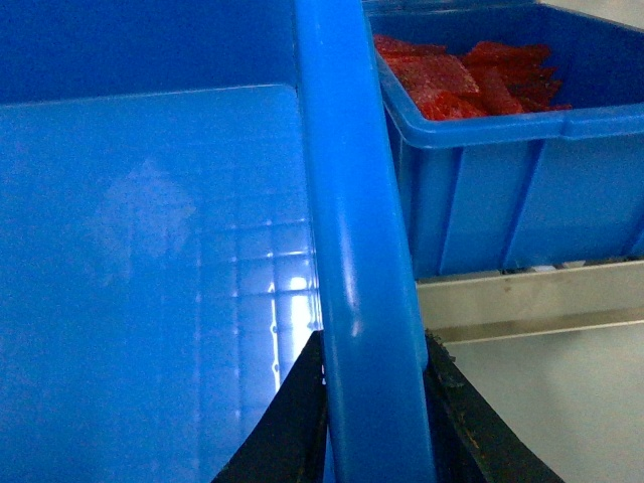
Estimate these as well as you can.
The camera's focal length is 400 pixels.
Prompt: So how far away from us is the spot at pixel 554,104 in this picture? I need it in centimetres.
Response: Depth: 59.0 cm.

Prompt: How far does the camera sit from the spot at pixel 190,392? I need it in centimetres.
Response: Roughly 20.4 cm.

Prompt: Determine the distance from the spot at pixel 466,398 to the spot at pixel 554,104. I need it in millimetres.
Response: Somewhere around 649 mm.

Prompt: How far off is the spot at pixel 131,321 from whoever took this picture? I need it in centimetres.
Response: The camera is 22.2 cm from the spot at pixel 131,321.

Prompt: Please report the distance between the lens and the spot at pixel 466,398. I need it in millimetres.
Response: Roughly 71 mm from the viewpoint.

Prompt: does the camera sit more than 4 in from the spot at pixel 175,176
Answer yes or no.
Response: yes

